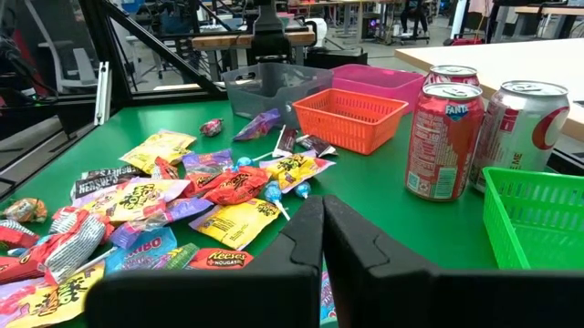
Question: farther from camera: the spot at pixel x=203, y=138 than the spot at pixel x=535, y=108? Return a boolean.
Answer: True

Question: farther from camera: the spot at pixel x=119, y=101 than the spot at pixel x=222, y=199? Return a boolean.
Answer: True

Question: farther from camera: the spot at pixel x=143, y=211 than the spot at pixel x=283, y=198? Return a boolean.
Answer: False

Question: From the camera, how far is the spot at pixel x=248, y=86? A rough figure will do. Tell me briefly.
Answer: I'd estimate 66 cm.

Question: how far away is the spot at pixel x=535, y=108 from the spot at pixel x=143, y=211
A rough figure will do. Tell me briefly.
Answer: Somewhere around 39 cm.

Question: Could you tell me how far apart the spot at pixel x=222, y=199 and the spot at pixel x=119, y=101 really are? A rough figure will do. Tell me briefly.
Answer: I get 54 cm.

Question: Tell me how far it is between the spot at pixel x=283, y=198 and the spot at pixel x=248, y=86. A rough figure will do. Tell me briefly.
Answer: I get 38 cm.

